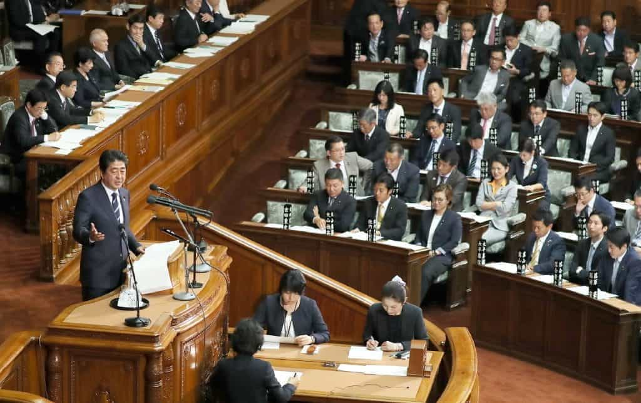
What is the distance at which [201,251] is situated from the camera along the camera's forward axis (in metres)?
11.4

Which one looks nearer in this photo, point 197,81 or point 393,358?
point 393,358

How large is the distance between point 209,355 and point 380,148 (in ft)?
26.2

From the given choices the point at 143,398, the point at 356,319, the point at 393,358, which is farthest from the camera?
the point at 356,319

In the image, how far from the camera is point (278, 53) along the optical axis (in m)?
21.5

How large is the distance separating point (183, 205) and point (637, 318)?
192 inches

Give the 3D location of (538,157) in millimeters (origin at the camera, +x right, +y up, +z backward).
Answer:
(1686, 343, -17812)

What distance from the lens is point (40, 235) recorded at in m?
12.6

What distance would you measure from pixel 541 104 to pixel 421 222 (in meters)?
2.80

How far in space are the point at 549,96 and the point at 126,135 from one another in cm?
643

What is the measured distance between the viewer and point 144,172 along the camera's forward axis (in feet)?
51.0

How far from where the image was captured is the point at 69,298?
1226cm

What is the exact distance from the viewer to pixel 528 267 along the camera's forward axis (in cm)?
1538

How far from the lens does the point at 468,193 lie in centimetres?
1744

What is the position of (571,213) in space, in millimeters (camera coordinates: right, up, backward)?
(1930, -92, -17750)

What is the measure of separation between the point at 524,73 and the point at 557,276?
6.41 metres

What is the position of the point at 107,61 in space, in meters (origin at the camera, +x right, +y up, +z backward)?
(-1.68, 1.11, -18.25)

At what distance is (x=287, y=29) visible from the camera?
21844 millimetres

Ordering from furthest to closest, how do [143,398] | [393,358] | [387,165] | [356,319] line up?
1. [387,165]
2. [356,319]
3. [393,358]
4. [143,398]

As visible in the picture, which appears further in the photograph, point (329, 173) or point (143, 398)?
point (329, 173)

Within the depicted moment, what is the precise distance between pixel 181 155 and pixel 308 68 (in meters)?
6.15

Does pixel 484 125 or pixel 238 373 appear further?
pixel 484 125

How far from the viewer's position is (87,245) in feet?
35.6
